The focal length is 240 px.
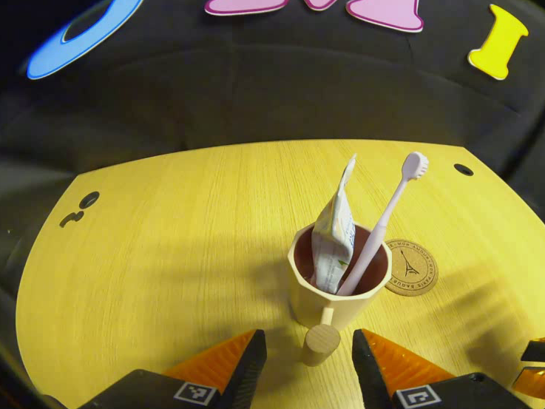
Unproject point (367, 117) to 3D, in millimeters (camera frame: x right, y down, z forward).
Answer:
(184, -209, 432)

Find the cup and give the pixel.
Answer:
(336,291)

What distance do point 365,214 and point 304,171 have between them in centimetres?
14.4

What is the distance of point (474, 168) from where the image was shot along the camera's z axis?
45.2 centimetres

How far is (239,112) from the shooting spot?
418 mm

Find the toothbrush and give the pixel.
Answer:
[382,220]

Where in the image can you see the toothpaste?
(336,234)

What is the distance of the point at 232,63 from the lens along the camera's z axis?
1.065ft

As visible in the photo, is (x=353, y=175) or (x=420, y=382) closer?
(x=420, y=382)

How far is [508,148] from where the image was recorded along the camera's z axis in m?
0.443

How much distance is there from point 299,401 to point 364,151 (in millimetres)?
504

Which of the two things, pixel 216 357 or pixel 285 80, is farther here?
pixel 285 80

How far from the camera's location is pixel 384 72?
0.334 m

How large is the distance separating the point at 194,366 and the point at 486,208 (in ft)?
1.738

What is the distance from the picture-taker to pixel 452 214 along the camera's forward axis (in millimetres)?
321

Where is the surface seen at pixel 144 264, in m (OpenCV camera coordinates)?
(-0.172, 0.082, 0.271)

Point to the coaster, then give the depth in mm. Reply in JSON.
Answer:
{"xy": [412, 276], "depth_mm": 236}

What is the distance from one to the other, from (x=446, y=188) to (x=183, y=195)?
48.5cm

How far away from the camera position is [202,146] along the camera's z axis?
485mm

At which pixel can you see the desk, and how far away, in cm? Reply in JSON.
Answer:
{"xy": [153, 254], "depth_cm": 28.3}

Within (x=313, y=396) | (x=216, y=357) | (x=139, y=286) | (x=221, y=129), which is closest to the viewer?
(x=216, y=357)

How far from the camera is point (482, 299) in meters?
0.192
